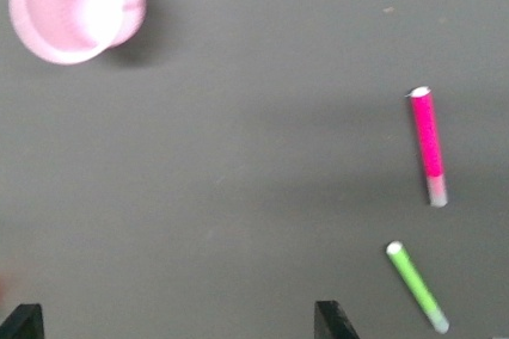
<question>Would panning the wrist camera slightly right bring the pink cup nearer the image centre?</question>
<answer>No</answer>
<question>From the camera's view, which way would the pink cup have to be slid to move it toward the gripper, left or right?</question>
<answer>Right</answer>
